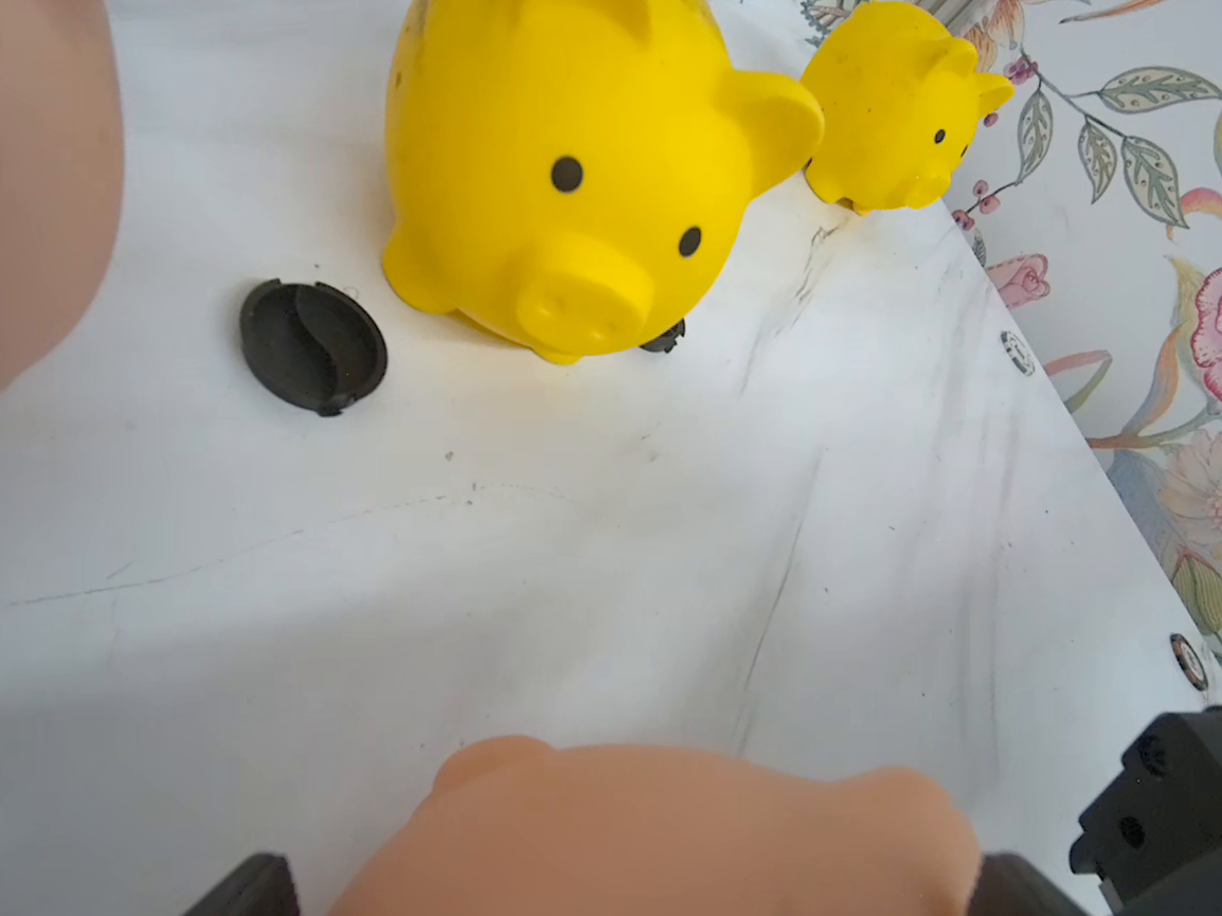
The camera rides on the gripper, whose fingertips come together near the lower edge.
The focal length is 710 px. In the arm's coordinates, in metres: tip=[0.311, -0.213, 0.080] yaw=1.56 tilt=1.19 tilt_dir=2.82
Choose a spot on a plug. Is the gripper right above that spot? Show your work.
Plug: pixel (311, 344)
Going straight down, the gripper lands at: (639, 899)
Error right in the image ≈ -0.054 m
Error up in the image ≈ 0.121 m
Image right, in the arm's axes = (cos(yaw), sin(yaw)) = (cos(1.56), sin(1.56)) = (0.011, 1.000)
Image up, in the arm's axes = (-sin(yaw), cos(yaw)) = (-1.000, 0.011)
Move = error right × image right + error up × image up = -0.054 × (0.011, 1.000) + 0.121 × (-1.000, 0.011) = (-0.122, -0.053) m
New position = tip + move = (0.311, -0.213) + (-0.122, -0.053) = (0.189, -0.266) m
Length of the move = √((-0.122)² + (-0.053)²) = 0.133 m
Lined up (within 0.02 m)? 0.133 ≥ 0.02, so no
